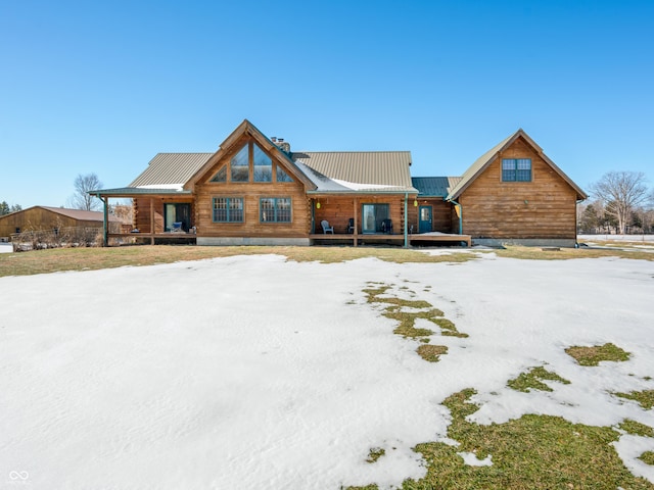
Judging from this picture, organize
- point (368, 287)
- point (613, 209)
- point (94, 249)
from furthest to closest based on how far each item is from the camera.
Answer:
point (613, 209) → point (94, 249) → point (368, 287)

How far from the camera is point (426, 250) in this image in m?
17.1

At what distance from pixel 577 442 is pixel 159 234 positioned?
20255 millimetres

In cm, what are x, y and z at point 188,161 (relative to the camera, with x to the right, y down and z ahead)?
(-892, -537, 2417)

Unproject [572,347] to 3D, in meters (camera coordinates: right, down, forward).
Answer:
(2.64, 1.10, 4.04)

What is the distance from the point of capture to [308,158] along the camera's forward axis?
24.1m

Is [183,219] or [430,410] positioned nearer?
[430,410]

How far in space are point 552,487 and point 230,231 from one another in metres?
19.0

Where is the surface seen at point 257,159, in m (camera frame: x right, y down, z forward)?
(-3.65, -4.45, 19.56)

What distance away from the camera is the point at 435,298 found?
651cm

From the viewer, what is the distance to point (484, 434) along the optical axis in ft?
8.09

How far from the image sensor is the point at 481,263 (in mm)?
11688

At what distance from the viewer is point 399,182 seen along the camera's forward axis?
2141 cm

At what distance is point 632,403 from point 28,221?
50858mm

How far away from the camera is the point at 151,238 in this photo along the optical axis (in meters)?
20.4

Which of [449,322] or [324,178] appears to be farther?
[324,178]

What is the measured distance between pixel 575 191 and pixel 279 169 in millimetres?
15716

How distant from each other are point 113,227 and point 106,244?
7.43 meters

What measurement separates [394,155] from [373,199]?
4.77 metres

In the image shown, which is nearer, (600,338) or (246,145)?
(600,338)

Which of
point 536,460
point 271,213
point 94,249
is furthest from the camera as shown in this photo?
point 271,213

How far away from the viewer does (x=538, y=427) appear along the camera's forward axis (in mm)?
2547

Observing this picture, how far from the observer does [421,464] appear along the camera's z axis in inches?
86.3
